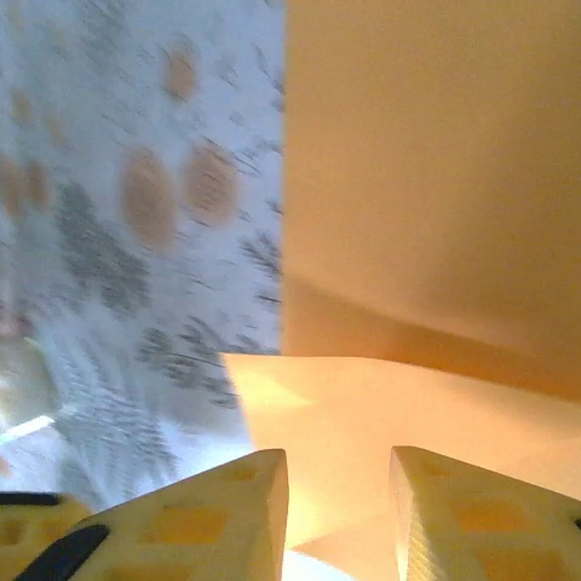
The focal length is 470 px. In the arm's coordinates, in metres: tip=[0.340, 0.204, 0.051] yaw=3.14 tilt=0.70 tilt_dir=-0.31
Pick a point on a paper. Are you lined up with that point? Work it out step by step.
Paper: at (488, 182)
Where the gripper would land, going straight down: (435, 395)
Error right in the image ≈ 0.011 m
Error up in the image ≈ 0.054 m
Image right, in the arm's axes = (cos(yaw), sin(yaw)) = (cos(3.14), sin(3.14)) = (-1.000, 0.002)
Image up, in the arm's axes = (-sin(yaw), cos(yaw)) = (-0.002, -1.000)
Move = error right · image right + error up · image up = 0.011 · (-1.000, 0.002) + 0.054 · (-0.002, -1.000) = (-0.011, -0.054) m
New position = tip + move = (0.340, 0.204) + (-0.011, -0.054) = (0.329, 0.150) m
Distance to move = √((-0.011)² + (-0.054)²) = 0.055 m
Lined up (within 0.02 m)? 0.055 ≥ 0.02, so no
